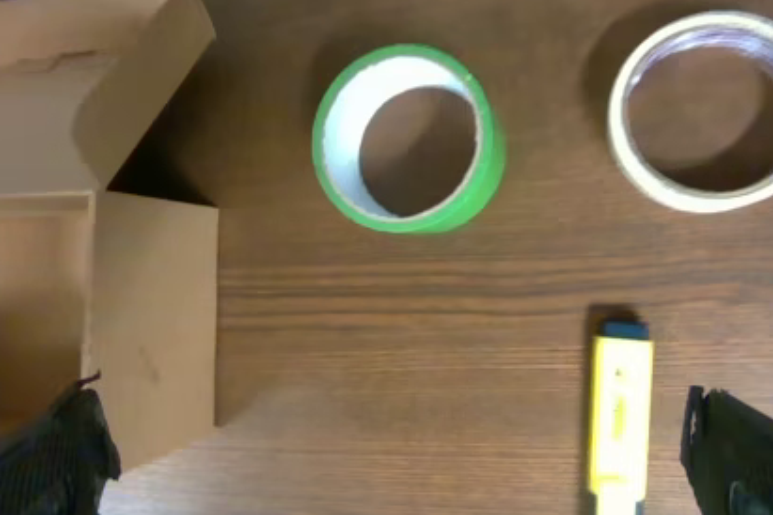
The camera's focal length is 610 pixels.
Input: How far is the box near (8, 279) from the end of the gripper fingers, in mm? Don't use digits.
Output: Four hundred fifteen millimetres.
Input: How much reach is still needed along the approach axis to get level with the green-rimmed tape roll, in mm? Don't use digits.
Output: Two hundred thirty-six millimetres.
